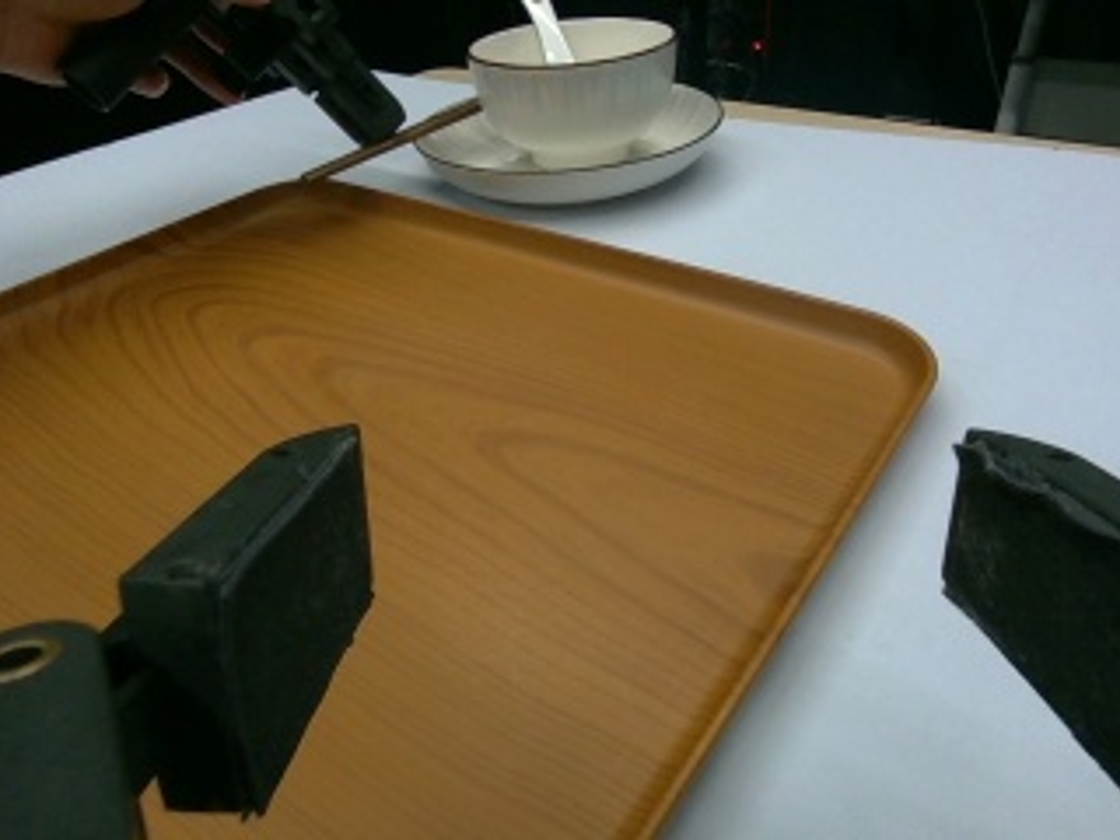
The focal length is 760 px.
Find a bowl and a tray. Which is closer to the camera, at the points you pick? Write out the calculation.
Bowl: at (572, 113), depth ≈ 39.0 cm
Tray: at (635, 414), depth ≈ 25.8 cm
Comparison: 25.8 < 39.0
Closer to the camera: tray
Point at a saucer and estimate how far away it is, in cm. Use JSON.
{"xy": [600, 183], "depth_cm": 37.9}
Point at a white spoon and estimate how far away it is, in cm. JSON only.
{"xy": [547, 36], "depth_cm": 45.1}
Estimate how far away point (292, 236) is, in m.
0.402
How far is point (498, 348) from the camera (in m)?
0.298
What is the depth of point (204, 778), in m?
0.068
